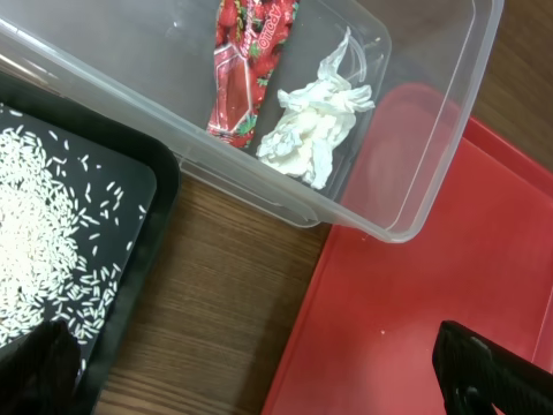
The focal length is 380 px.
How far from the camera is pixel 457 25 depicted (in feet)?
0.827

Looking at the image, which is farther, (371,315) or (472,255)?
(472,255)

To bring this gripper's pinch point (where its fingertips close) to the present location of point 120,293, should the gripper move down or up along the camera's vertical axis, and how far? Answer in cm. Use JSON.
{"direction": "down", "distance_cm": 2.3}

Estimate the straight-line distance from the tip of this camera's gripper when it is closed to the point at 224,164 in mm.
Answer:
152

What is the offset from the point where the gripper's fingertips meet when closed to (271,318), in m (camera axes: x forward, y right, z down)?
(0.191, 0.002, 0.051)

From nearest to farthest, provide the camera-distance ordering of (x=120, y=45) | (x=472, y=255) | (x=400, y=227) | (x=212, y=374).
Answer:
1. (x=400, y=227)
2. (x=120, y=45)
3. (x=212, y=374)
4. (x=472, y=255)

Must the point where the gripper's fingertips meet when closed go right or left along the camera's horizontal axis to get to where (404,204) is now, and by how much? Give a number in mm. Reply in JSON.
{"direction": "right", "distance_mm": 79}

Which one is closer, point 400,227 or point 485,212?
point 400,227

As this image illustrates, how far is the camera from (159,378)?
9.94 inches

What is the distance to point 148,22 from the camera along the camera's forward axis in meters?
0.250

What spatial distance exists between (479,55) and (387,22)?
100 mm

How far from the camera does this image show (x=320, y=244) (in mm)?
303

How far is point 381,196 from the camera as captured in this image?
0.806 feet

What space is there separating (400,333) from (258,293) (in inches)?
5.47

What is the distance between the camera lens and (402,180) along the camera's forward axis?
234mm

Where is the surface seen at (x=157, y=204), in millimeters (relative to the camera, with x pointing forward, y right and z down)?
(247, -80, -2)

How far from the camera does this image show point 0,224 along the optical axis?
21.1cm

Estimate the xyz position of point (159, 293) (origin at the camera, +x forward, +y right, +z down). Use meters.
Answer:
(0.253, -0.081, 0.059)

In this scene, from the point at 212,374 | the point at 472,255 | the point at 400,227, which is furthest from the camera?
the point at 472,255

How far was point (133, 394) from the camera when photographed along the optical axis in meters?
0.246

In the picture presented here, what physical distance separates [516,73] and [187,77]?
34.6 centimetres

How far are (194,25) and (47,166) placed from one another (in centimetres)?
13.9

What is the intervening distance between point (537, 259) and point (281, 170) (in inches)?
12.49

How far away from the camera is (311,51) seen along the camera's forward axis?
29.7 cm

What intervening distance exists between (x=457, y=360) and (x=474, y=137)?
0.326 meters

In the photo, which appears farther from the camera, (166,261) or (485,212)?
(485,212)

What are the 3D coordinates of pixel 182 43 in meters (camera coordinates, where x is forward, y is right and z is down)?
(0.259, -0.066, -0.115)
